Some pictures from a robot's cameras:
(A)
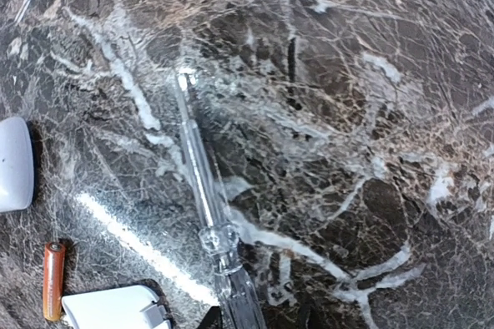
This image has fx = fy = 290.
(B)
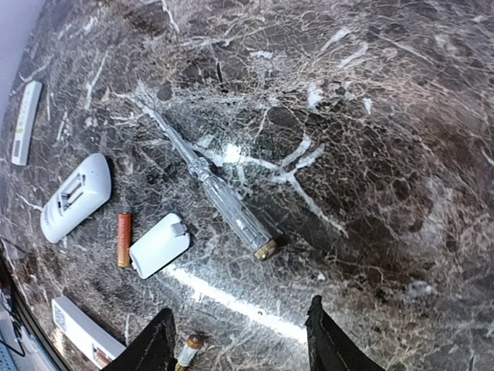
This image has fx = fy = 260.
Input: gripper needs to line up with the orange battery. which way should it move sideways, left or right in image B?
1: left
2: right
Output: 1: left
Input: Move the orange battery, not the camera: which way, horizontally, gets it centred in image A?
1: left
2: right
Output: 2: right
